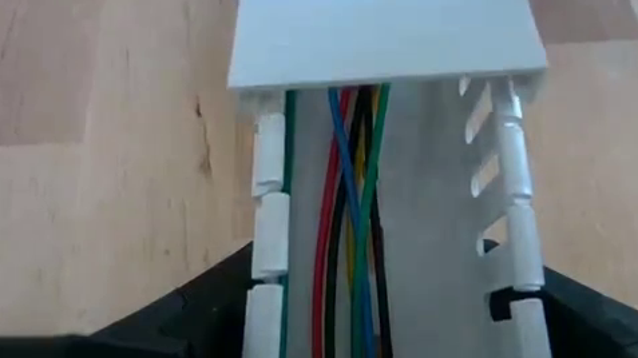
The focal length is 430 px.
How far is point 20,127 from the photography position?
0.135 metres

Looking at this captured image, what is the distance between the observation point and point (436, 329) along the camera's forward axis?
10.4 cm

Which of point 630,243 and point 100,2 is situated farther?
point 100,2

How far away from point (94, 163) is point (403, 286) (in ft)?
0.316

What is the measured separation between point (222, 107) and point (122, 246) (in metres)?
0.050

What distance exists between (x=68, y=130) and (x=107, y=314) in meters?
0.059

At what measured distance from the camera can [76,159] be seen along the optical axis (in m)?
0.131

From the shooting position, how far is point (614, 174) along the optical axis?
0.127 metres

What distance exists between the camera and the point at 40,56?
0.475 feet

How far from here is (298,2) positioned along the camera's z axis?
8.3cm

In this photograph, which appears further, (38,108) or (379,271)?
(38,108)

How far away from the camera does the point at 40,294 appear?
11.6 centimetres

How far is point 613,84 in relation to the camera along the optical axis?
0.139 meters

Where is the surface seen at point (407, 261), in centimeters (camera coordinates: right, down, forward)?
(2.3, 2.1, 11.0)

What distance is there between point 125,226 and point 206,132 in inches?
1.41

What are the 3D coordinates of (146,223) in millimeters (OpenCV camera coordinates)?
(-48, 13, 123)
